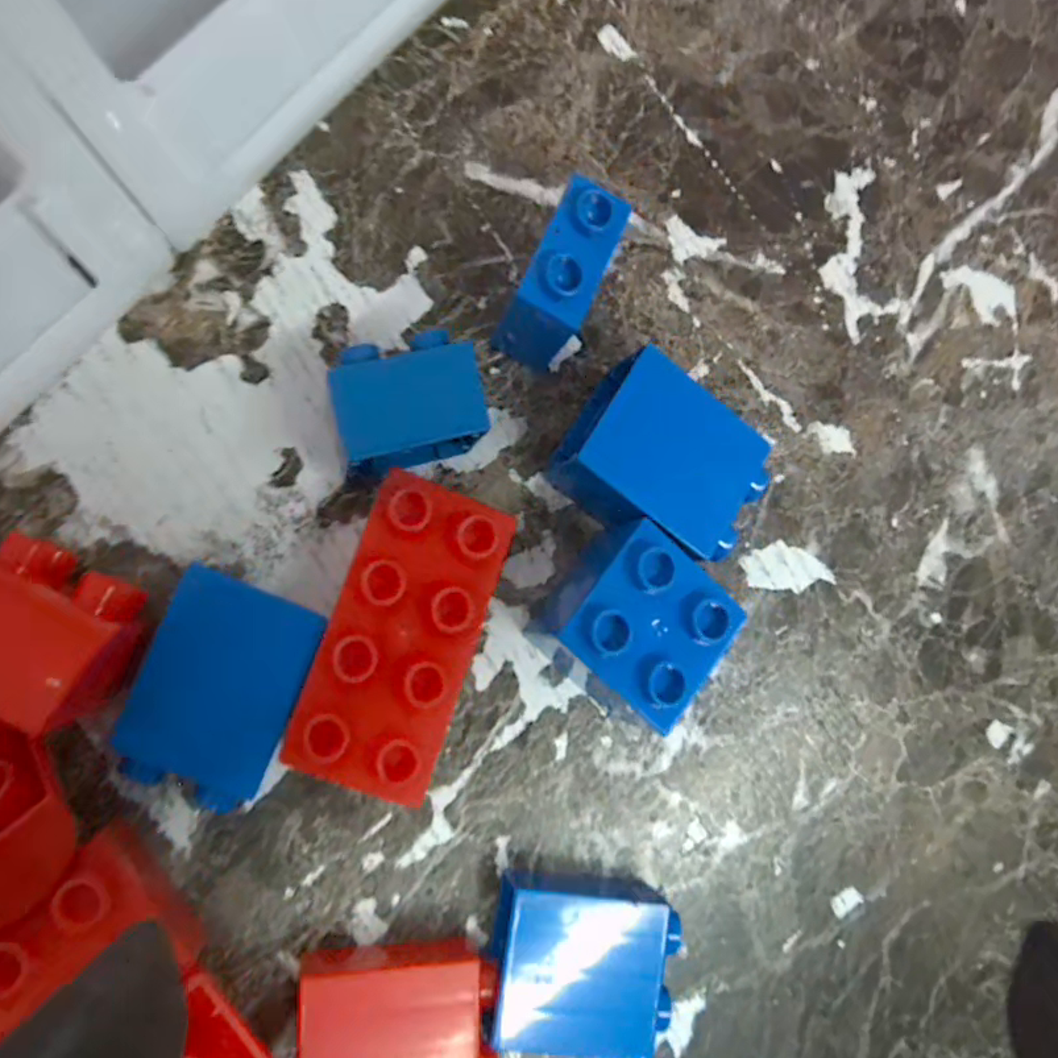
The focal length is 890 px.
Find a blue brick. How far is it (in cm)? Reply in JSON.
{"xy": [229, 656], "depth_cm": 18.6}
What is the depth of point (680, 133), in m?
0.252
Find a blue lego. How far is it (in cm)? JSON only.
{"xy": [660, 453], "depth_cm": 20.2}
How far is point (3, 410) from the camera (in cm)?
17.0
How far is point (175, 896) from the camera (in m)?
0.188
